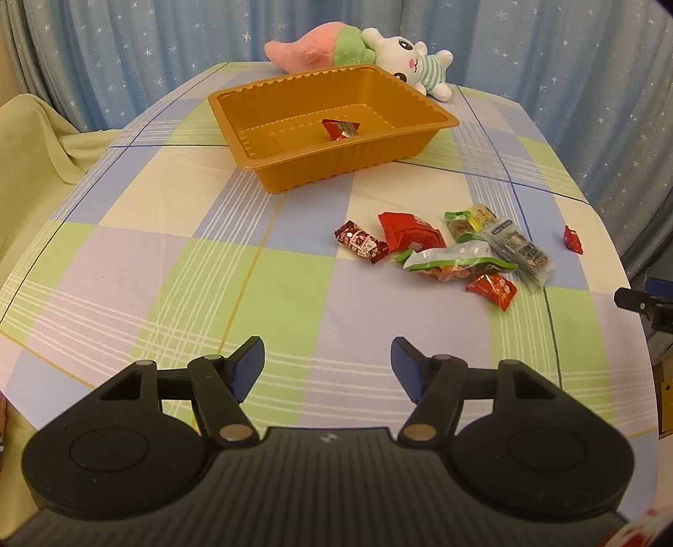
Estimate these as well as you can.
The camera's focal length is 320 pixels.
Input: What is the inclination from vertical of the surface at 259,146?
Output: 89°.
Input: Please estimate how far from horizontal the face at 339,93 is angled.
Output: 77°.
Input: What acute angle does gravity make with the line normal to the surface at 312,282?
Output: 0°.
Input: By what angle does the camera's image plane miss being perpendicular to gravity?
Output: 36°.
